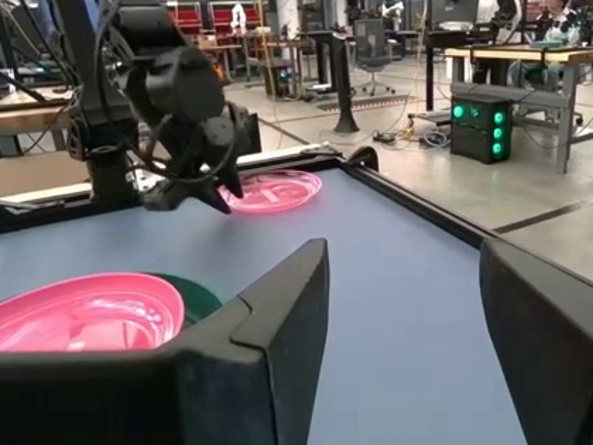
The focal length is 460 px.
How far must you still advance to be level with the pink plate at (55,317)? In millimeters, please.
~215 mm

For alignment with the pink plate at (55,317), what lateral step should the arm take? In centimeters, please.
25.9 cm left

